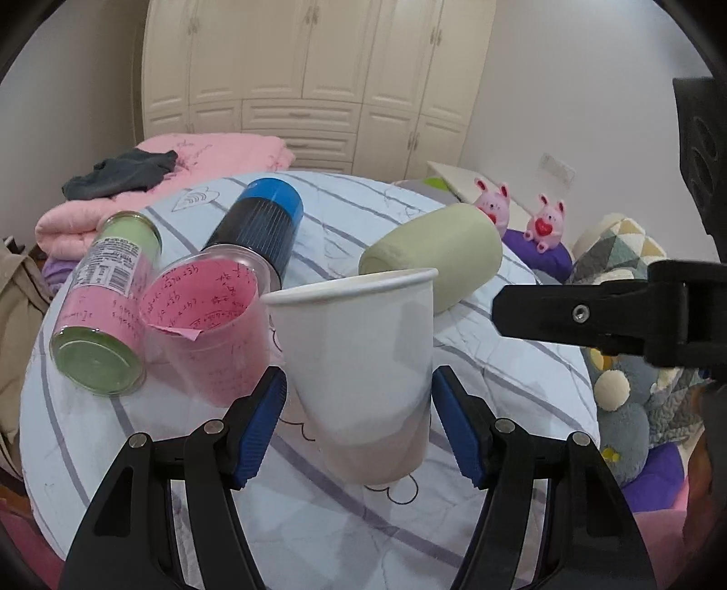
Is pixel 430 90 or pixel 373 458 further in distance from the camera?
pixel 430 90

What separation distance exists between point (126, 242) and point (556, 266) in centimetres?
89.2

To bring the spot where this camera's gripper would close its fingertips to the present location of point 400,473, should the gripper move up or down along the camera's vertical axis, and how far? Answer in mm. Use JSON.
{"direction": "down", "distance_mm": 44}

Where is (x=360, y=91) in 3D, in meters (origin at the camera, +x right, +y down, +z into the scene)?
(0.020, -1.314, 1.425)

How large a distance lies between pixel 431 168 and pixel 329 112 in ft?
2.469

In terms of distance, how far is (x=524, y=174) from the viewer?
46.53 inches

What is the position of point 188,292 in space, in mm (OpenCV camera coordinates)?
(-89, -3, 130)

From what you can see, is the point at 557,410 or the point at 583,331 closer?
the point at 583,331

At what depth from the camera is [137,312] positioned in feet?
0.421

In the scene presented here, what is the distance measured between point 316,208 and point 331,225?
0.144 ft

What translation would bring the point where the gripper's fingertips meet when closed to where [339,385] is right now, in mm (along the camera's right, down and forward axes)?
(-6, -6, -42)

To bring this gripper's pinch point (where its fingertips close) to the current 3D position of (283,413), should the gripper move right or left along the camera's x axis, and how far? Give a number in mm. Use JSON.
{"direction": "left", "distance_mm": 41}

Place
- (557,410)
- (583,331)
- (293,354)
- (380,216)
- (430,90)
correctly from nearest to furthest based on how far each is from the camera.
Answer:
1. (583,331)
2. (293,354)
3. (557,410)
4. (380,216)
5. (430,90)

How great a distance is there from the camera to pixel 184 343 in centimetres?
9.4

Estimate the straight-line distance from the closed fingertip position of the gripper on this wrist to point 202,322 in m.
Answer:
0.095

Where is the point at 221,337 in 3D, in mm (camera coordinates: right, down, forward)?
(-53, 15, 99)

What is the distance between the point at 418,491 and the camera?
0.389 feet

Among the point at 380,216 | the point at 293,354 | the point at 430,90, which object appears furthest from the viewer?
the point at 430,90

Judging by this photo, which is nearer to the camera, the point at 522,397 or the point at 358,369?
the point at 358,369

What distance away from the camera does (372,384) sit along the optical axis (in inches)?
3.49

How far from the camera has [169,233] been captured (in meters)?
0.245

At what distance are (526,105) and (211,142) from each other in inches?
63.62

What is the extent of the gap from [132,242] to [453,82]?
2047mm

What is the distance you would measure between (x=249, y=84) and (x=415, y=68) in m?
1.056

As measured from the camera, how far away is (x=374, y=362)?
0.285 ft

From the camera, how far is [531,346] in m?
0.204

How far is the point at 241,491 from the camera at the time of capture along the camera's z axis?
10.5 centimetres
